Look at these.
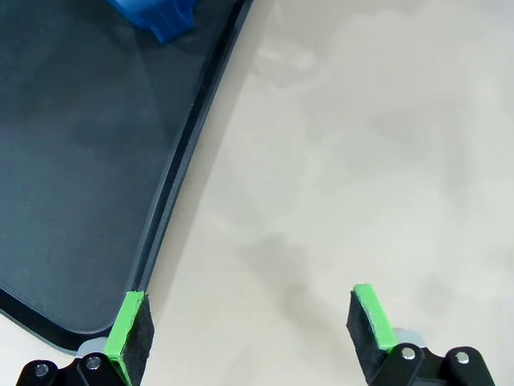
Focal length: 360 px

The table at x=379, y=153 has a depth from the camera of twenty-two centimetres.
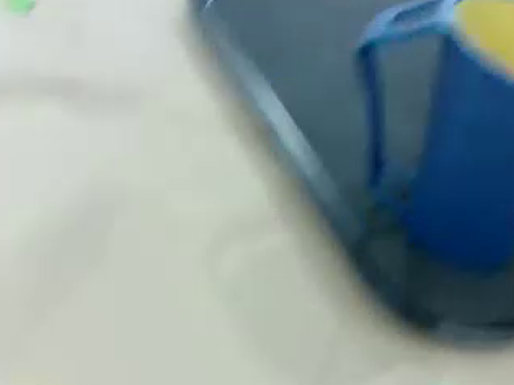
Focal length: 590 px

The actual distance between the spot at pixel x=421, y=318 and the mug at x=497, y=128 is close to nine centimetres.
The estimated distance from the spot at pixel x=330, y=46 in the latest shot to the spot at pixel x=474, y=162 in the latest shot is nineteen centimetres.
